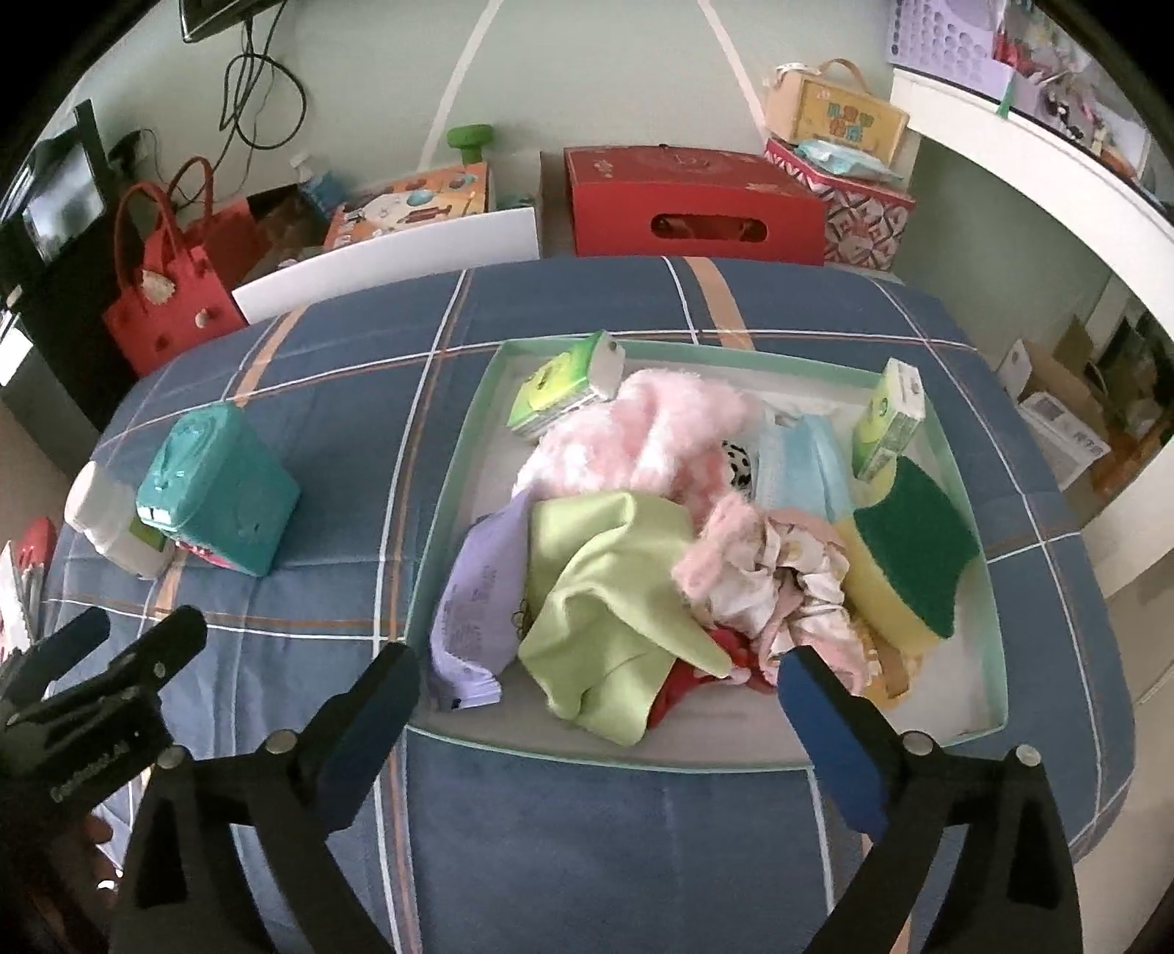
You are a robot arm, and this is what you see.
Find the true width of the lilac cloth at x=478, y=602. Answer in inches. The span of the lilac cloth at x=478, y=602 from edge to edge is 1.3in.
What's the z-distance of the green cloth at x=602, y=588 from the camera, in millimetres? The camera sees the green cloth at x=602, y=588 at a depth of 163mm.
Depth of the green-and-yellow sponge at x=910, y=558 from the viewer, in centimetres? The green-and-yellow sponge at x=910, y=558 sits 16.5cm from the camera.
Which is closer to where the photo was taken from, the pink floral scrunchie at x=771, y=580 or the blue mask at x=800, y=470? Of the two, the pink floral scrunchie at x=771, y=580 and the blue mask at x=800, y=470, the one nearest the camera is the pink floral scrunchie.
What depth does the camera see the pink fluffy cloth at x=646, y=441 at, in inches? Seen from the camera, the pink fluffy cloth at x=646, y=441 lies at a depth of 7.2in.
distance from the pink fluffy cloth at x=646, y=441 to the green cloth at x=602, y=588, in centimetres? The distance of the pink fluffy cloth at x=646, y=441 from the green cloth at x=602, y=588 is about 6.3cm.
